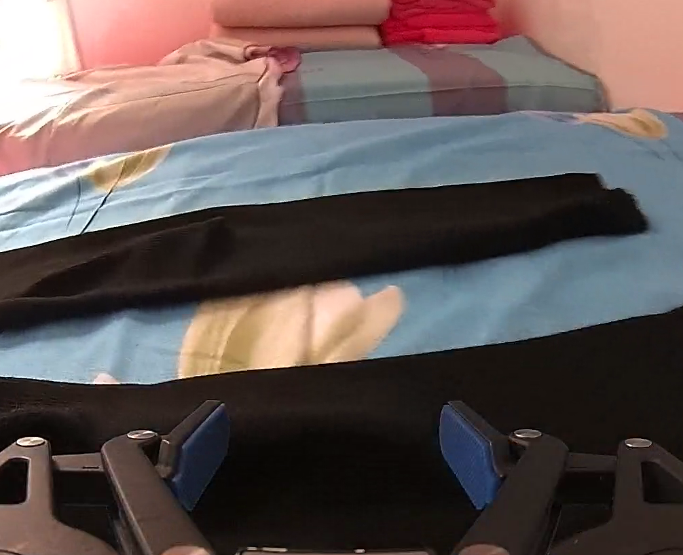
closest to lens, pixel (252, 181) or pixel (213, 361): pixel (213, 361)
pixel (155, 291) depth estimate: 30 centimeters
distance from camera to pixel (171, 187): 47 centimeters
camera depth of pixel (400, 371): 22 centimeters
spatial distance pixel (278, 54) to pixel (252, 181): 81 centimeters
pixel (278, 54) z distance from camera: 113 centimeters
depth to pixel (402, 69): 102 centimeters
